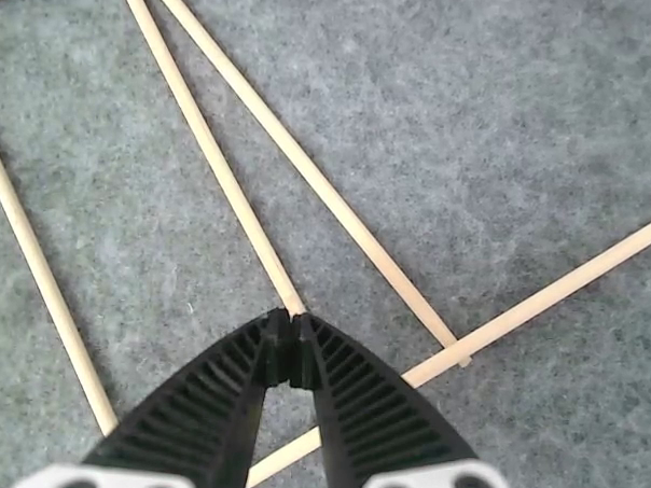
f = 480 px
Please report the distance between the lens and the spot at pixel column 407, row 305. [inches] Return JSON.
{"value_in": 6.3}
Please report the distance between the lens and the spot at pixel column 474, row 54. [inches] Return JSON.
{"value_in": 6.7}
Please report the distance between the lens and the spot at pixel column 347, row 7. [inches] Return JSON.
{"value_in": 7.0}
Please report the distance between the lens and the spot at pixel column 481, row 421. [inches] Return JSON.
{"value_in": 6.1}
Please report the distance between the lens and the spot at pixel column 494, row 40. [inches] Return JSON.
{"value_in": 6.7}
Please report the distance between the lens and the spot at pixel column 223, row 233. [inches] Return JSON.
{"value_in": 6.8}
